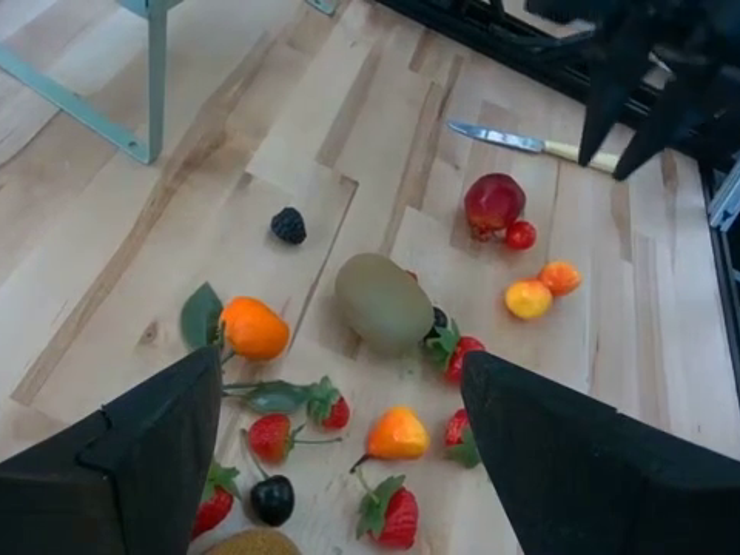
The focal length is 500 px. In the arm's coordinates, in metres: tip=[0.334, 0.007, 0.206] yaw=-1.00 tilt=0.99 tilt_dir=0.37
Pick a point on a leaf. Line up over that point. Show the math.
Leaf: at (204, 306)
Going straight down, the gripper lands at: (217, 516)
Error right in the image ~ -0.019 m
Error up in the image ~ 0.125 m
Image right, in the arm's axes = (cos(yaw), sin(yaw)) = (cos(-1.00), sin(-1.00)) = (0.540, -0.841)
Image up, in the arm's axes = (-sin(yaw), cos(yaw)) = (0.841, 0.540)
Move = error right * image right + error up * image up = -0.019 * (0.540, -0.841) + 0.125 * (0.841, 0.540) = (0.095, 0.083) m
New position = tip + move = (0.334, 0.007) + (0.095, 0.083) = (0.429, 0.090) m
Distance to move = sqrt(0.095**2 + 0.083**2) = 0.126 m
Lined up to begin with (within 0.02 m)? 0.126 >= 0.02, so no
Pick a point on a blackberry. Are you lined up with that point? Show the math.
Blackberry: at (285, 222)
Going straight down, the gripper lands at: (217, 516)
Error right in the image ~ 0.029 m
Error up in the image ~ 0.193 m
Image right, in the arm's axes = (cos(yaw), sin(yaw)) = (cos(-1.00), sin(-1.00)) = (0.540, -0.841)
Image up, in the arm's axes = (-sin(yaw), cos(yaw)) = (0.841, 0.540)
Move = error right * image right + error up * image up = 0.029 * (0.540, -0.841) + 0.193 * (0.841, 0.540) = (0.178, 0.080) m
New position = tip + move = (0.334, 0.007) + (0.178, 0.080) = (0.512, 0.087) m
Distance to move = sqrt(0.178**2 + 0.080**2) = 0.195 m
Lined up (within 0.02 m)? 0.195 >= 0.02, so no
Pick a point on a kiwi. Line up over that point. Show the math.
Kiwi: at (381, 299)
Going straight down, the gripper lands at: (217, 516)
Error right in the image ~ 0.088 m
Error up in the image ~ 0.128 m
Image right, in the arm's axes = (cos(yaw), sin(yaw)) = (cos(-1.00), sin(-1.00)) = (0.540, -0.841)
Image up, in the arm's axes = (-sin(yaw), cos(yaw)) = (0.841, 0.540)
Move = error right * image right + error up * image up = 0.088 * (0.540, -0.841) + 0.128 * (0.841, 0.540) = (0.155, -0.005) m
New position = tip + move = (0.334, 0.007) + (0.155, -0.005) = (0.489, 0.002) m
Distance to move = sqrt(0.155**2 + (-0.005)**2) = 0.155 m
Lined up to begin with (within 0.02 m)? 0.155 >= 0.02, so no
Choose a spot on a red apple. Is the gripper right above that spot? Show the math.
Red apple: at (495, 195)
Going straight down, the gripper lands at: (217, 516)
Error right in the image ~ 0.196 m
Error up in the image ~ 0.242 m
Image right, in the arm's axes = (cos(yaw), sin(yaw)) = (cos(-1.00), sin(-1.00)) = (0.540, -0.841)
Image up, in the arm's axes = (-sin(yaw), cos(yaw)) = (0.841, 0.540)
Move = error right * image right + error up * image up = 0.196 * (0.540, -0.841) + 0.242 * (0.841, 0.540) = (0.309, -0.034) m
New position = tip + move = (0.334, 0.007) + (0.309, -0.034) = (0.643, -0.027) m
Distance to move = sqrt(0.309**2 + (-0.034)**2) = 0.311 m
Lined up (within 0.02 m)? 0.311 >= 0.02, so no
